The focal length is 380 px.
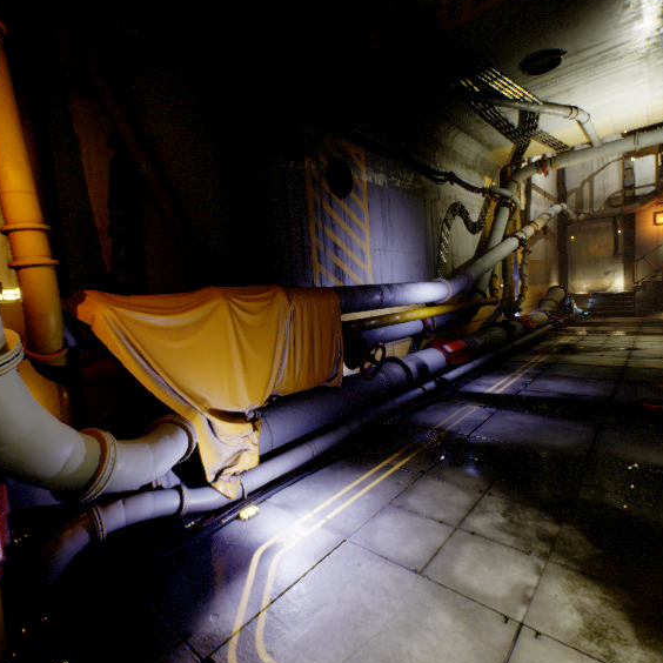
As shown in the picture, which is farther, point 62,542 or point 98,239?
point 98,239

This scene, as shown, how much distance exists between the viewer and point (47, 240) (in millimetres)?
2909

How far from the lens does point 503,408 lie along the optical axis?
6.92 m

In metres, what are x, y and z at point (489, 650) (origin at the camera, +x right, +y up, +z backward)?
(0.99, -2.00, -2.39)

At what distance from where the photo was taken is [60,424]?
7.31 ft

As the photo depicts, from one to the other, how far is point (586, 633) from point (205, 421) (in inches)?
138

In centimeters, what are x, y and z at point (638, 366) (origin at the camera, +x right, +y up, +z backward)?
(747, -85, -932)

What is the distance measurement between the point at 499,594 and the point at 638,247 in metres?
27.1

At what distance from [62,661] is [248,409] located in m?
2.70

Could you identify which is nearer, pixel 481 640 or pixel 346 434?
pixel 481 640

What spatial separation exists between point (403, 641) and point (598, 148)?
1723 cm

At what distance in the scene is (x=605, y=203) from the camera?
2349 cm

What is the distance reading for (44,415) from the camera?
2107 millimetres

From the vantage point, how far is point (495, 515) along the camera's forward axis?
3.77 meters

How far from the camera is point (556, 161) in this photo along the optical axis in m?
14.9

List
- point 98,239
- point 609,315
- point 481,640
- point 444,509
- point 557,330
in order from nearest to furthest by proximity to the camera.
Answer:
point 481,640, point 444,509, point 98,239, point 557,330, point 609,315

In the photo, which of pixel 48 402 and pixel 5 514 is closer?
pixel 5 514

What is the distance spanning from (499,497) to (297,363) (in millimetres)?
3025

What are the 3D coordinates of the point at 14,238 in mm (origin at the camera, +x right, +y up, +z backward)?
(-2371, 698, -2757)

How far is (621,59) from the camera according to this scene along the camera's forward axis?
879 cm

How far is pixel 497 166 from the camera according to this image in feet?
51.2

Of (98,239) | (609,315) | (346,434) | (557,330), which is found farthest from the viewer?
(609,315)

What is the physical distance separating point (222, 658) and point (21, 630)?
1511mm
